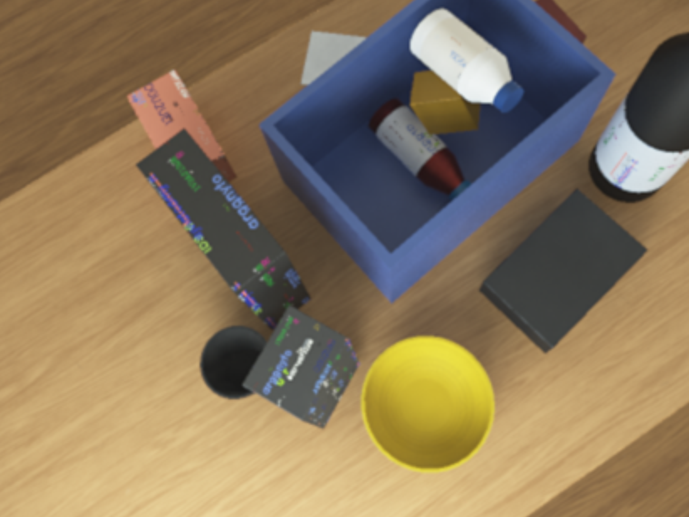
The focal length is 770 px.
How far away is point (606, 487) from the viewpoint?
1.566 m

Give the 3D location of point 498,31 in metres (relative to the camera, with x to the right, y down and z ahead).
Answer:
(0.176, -0.260, 0.870)

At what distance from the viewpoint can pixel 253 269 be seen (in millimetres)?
692

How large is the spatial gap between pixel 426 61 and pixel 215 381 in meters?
0.405

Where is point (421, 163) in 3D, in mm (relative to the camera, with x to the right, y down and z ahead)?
(88, -109, 881)

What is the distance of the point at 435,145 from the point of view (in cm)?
88.2

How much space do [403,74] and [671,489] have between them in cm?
109.1

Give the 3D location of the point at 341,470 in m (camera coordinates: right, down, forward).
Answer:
(-0.004, 0.228, 0.852)

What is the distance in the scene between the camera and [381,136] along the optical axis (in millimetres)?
907

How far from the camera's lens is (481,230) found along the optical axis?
2.974 feet

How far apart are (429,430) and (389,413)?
0.047 m

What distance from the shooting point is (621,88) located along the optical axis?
0.938 m

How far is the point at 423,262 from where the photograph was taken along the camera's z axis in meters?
0.828

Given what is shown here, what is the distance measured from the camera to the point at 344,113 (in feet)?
2.880

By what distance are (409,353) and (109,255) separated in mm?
378

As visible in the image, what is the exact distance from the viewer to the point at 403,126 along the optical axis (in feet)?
2.915

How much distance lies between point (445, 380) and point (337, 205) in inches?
9.73
